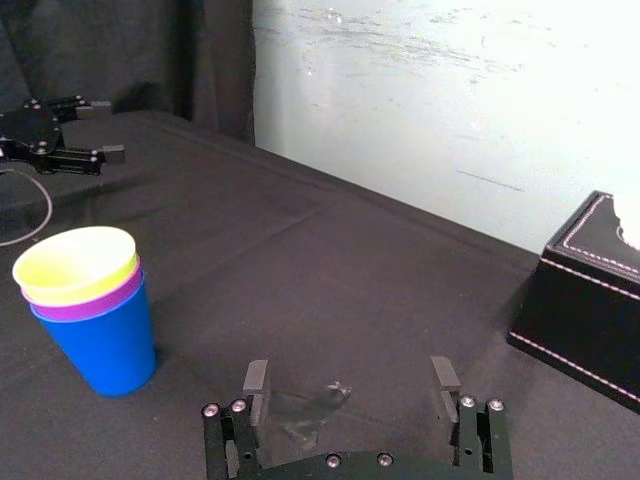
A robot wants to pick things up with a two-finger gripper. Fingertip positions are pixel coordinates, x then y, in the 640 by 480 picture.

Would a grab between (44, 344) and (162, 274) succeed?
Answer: Yes

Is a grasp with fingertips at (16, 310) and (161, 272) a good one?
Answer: Yes

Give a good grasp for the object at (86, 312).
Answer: [[11, 321], [160, 269]]

